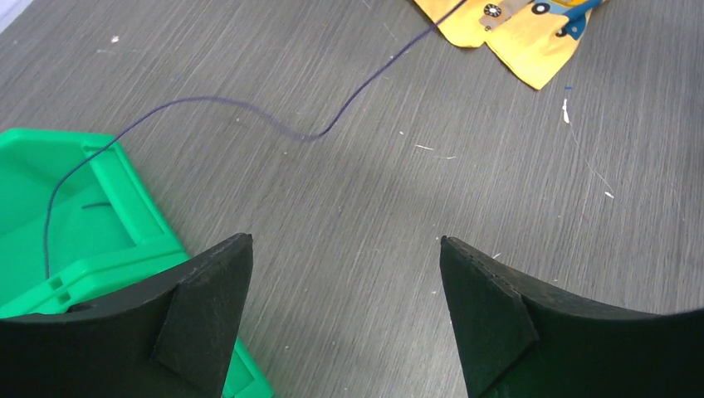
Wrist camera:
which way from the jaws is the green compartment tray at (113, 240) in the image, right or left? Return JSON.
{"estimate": "left"}
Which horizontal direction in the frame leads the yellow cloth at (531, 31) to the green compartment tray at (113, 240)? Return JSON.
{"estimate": "left"}
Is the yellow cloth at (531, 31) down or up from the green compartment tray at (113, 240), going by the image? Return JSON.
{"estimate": "up"}
